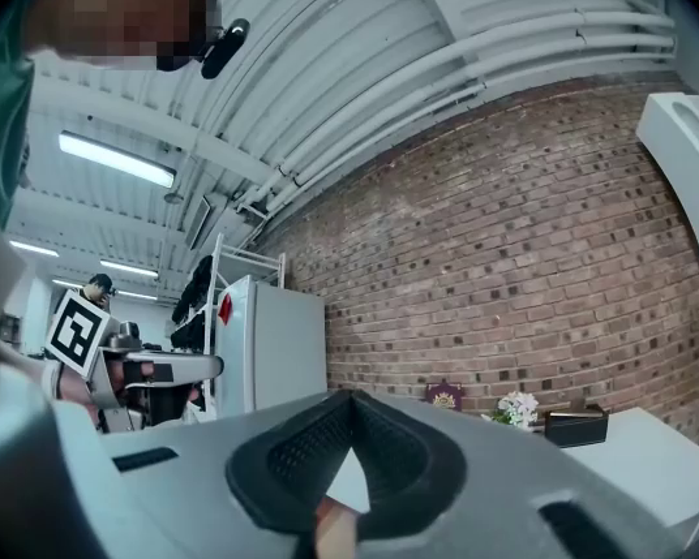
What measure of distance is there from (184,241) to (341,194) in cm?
290.1

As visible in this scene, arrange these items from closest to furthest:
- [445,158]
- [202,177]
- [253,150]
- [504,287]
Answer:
[504,287] < [445,158] < [253,150] < [202,177]

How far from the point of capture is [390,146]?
1331 millimetres

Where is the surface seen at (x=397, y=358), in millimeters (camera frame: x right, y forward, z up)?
(252, 966, -418)

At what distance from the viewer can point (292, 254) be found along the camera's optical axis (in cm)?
183.1

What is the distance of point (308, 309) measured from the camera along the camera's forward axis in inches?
46.55

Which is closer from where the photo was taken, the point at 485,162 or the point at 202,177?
the point at 485,162

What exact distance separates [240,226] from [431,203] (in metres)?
2.12

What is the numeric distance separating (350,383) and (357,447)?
115.9 centimetres

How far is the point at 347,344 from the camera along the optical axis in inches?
46.94

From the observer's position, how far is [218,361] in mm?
184

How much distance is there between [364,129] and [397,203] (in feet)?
1.87

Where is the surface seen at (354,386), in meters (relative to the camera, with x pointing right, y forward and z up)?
(0.027, 1.088, -0.648)

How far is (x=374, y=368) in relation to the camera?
103.4 centimetres

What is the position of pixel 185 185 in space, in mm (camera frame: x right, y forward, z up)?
(-1921, 1813, 1137)

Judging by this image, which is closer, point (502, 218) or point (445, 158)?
point (502, 218)

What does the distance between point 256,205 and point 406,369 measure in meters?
2.08

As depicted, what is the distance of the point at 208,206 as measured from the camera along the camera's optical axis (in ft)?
6.04

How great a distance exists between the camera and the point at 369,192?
53.63 inches

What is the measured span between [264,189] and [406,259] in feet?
4.62

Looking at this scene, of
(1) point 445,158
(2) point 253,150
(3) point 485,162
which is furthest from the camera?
(2) point 253,150

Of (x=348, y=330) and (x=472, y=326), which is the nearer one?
(x=472, y=326)

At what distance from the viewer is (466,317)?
800 mm
